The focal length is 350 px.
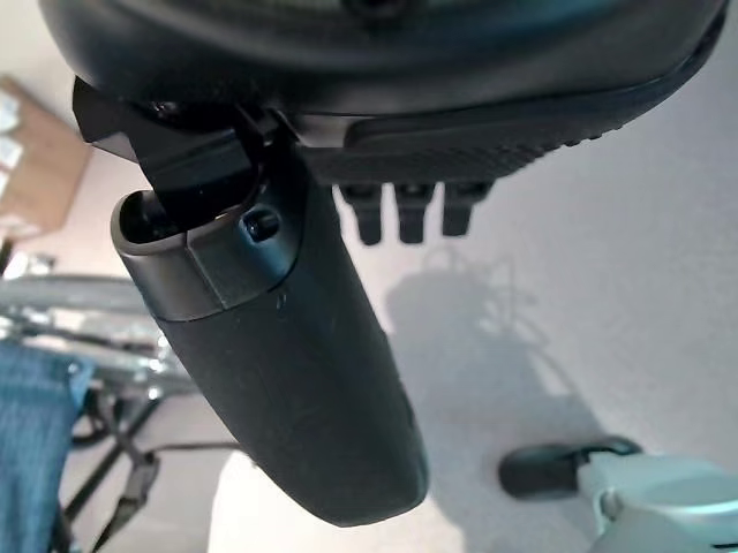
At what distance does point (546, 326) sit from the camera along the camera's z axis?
0.53 meters

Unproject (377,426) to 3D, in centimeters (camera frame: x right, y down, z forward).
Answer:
(0.2, 3.7, 9.2)

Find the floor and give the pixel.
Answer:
[599, 230]

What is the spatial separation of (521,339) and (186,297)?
1.784 ft

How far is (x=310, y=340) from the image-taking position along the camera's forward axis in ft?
0.25

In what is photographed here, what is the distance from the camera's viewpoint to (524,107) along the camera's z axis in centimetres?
5.9

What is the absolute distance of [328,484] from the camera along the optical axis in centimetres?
9.7

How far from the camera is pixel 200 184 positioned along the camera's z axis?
0.200 ft

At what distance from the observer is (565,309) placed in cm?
52.4

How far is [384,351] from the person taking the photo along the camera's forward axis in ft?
0.30

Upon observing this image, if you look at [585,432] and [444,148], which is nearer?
[444,148]

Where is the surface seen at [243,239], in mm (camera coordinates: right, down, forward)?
(-22, -8, 62)

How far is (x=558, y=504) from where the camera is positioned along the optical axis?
0.46 m

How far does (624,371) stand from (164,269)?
57.4cm

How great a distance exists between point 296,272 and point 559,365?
1.752 ft

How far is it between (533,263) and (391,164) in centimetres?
55.3

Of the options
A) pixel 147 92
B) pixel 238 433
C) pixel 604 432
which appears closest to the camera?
pixel 147 92
